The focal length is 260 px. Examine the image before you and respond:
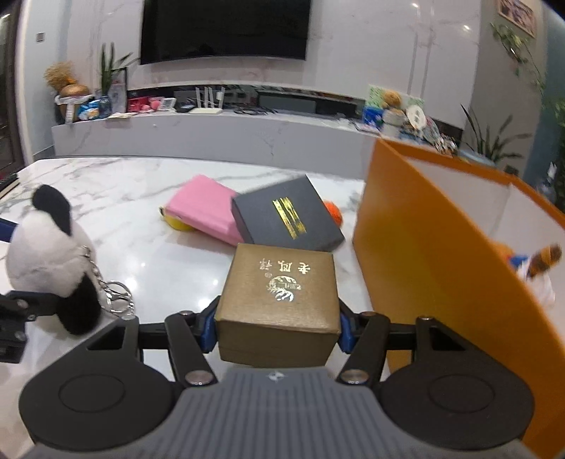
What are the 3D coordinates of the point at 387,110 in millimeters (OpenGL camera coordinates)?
(724, 842, -1465)

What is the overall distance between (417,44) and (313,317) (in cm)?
195.5

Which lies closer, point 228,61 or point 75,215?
point 75,215

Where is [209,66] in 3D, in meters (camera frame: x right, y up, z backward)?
(-0.475, 1.229, -1.536)

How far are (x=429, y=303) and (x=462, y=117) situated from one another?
2.00 metres

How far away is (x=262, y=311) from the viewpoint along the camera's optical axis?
0.10 meters

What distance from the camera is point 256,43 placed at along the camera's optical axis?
1.35 m

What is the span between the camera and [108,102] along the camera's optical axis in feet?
5.60

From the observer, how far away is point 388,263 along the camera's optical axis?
18.9 centimetres

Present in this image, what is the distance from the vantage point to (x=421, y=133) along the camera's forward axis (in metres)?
1.45

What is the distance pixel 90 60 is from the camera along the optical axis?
1491mm

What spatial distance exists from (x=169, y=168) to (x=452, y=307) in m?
0.47

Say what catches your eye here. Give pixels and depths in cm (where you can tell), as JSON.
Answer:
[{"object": "orange ball", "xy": [334, 212]}, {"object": "black box", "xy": [286, 219], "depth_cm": 22.0}, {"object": "gold box", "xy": [279, 300], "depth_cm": 11.0}, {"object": "soft toy", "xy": [530, 265]}, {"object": "open orange box", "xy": [431, 247], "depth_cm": 13.0}, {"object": "pink case", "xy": [205, 212], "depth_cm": 25.4}]

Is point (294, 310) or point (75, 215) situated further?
point (75, 215)

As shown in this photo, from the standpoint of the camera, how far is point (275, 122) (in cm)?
155.8

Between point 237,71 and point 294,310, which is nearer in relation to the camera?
point 294,310

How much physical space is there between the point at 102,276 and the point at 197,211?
11.7cm

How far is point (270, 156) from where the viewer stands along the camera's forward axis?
1.68 m
